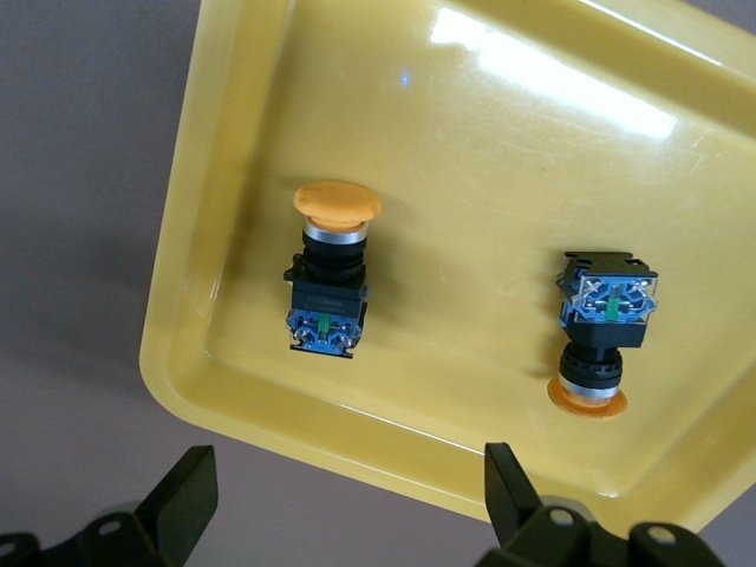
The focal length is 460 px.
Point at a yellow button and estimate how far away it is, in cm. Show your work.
Location: (337, 206)
Endpoints: (295, 206), (380, 206)
Size in the image = 380 − 295 = 85 px
Physical size ≈ 3.7 cm
Depth = focal length × physical size / size in the image = 460 × 3.7 / 85 = 20.0 cm
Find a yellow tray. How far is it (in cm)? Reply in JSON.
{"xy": [521, 132], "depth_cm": 19.5}
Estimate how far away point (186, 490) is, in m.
0.127
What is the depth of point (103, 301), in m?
0.233
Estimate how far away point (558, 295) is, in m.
0.226
